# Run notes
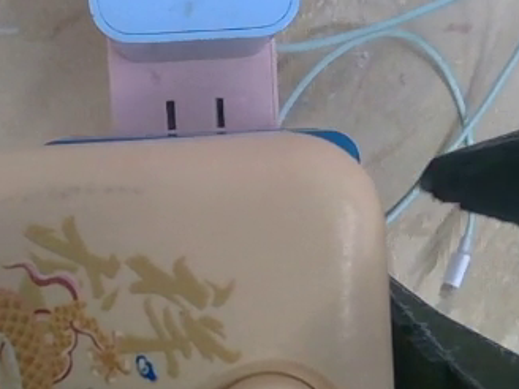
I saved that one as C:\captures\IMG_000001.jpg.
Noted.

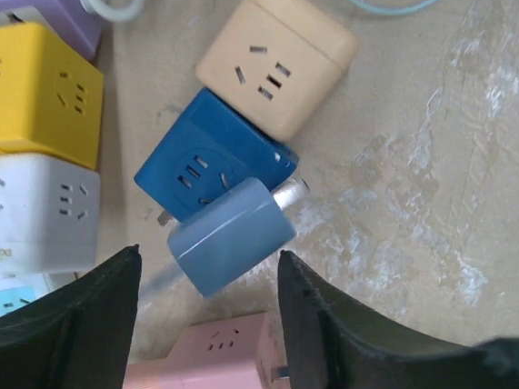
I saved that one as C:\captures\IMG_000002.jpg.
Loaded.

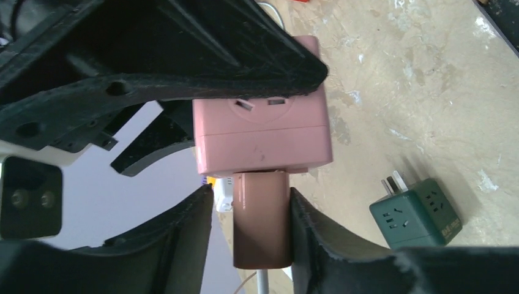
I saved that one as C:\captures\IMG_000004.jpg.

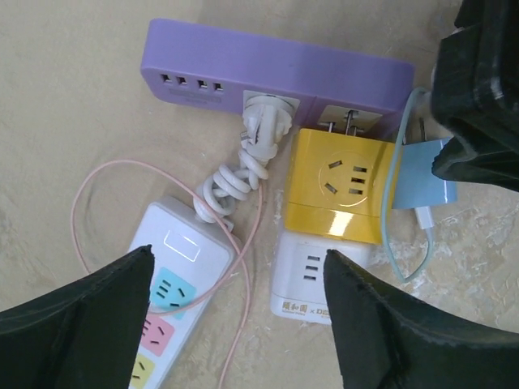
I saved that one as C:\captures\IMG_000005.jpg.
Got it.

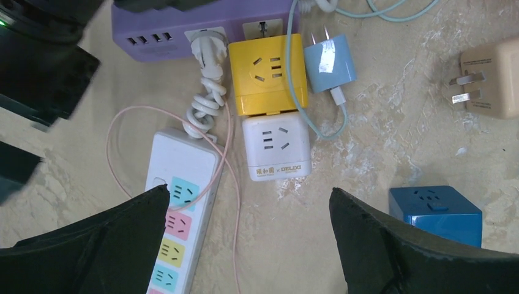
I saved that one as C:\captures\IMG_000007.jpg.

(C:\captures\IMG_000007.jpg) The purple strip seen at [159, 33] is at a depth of 21.6 cm.
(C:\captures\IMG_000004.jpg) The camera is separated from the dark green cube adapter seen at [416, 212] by 24.3 cm.
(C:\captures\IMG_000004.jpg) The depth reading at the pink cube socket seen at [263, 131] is 11.1 cm.
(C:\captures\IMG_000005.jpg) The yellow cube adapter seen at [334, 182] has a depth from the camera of 19.7 cm.
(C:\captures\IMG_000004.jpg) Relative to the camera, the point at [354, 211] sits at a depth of 37.1 cm.
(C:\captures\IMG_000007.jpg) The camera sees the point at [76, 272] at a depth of 7.2 cm.
